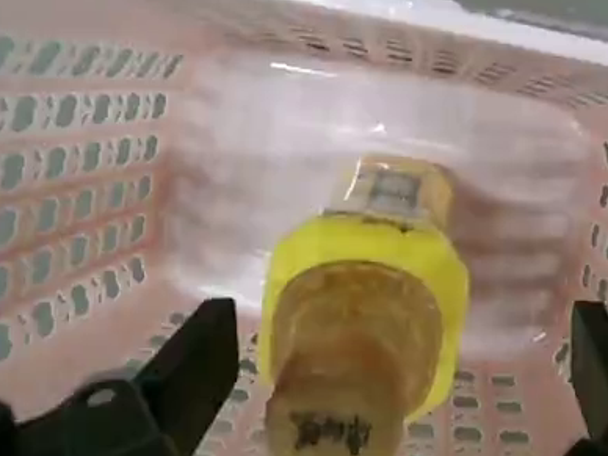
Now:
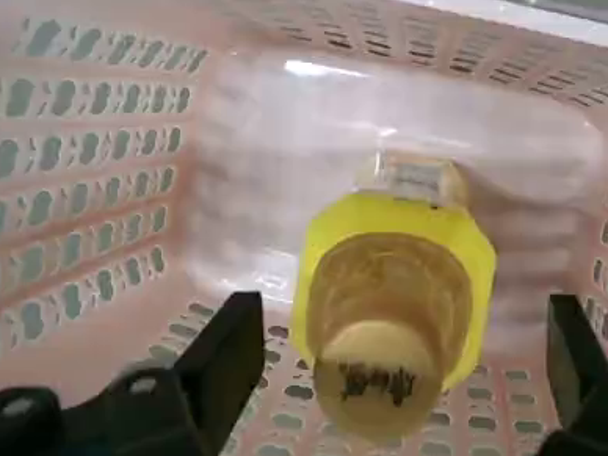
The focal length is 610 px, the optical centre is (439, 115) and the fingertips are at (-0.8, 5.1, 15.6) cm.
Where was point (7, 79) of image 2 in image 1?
out of view
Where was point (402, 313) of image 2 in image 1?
[360, 355]
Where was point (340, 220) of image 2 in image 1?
[305, 246]
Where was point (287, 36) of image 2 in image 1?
[263, 39]
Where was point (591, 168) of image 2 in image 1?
[580, 170]
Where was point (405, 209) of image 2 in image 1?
[371, 234]
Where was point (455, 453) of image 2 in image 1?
out of view
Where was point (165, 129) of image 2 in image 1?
[140, 137]
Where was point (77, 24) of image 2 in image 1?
[32, 38]
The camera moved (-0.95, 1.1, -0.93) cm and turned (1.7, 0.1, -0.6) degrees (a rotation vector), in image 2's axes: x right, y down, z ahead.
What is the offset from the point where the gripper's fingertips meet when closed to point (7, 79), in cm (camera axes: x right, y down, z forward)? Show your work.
In image 1: out of view, so can't triangulate
Estimated depth: about 20.0 cm
Right of the camera: about -14.4 cm
Down from the camera: about -1.2 cm
Offset = (right, down, depth) - fingertips = (-14.4, -1.2, 20.0) - (-0.8, 5.1, 15.6) = (-13.6, -6.3, 4.4) cm
Is that point where the fingertips would close? no
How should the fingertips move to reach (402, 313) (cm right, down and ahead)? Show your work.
In image 1: (360, 355)
Lens distortion: small
Without the rotation = (360, 355) rotated by (-1.7, -0.1, 0.6) degrees = (355, 375)
Disparity in y = 375 - 313 = 62 px
Pixels from centre = 375 - 115 = 260 px
Depth = (focal length * move down - pixels from centre * move ahead) / disparity = (610 * 1.1 - 260 * (-0.93)) / 62 = (671 - (-241.8)) / 62 = 912.8 / 62 = 14.7 cm
Right of the camera = (x - centre x) * depth / focal length = (402 - 439) * 14.7 / 610 = -0.9 cm
Down from the camera = (y - centre y) * depth / focal length = (313 - 115) * 14.7 / 610 = 4.8 cm
Offset = (right, down, depth) - fingertips = (-0.9, 4.8, 14.7) - (-0.8, 5.1, 15.6) = (-0.1, -0.3, -0.9) cm
Is that point where the fingertips would close? yes
